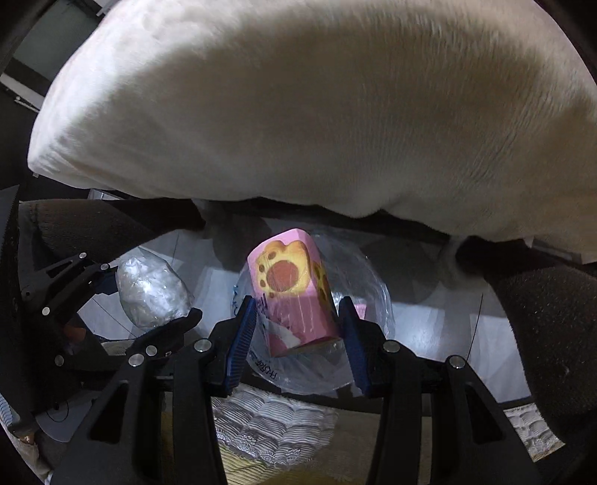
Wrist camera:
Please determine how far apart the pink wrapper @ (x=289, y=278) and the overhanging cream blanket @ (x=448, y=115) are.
0.096 m.

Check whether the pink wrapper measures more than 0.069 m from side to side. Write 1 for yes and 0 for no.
0

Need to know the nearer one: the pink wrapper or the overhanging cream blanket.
The overhanging cream blanket.

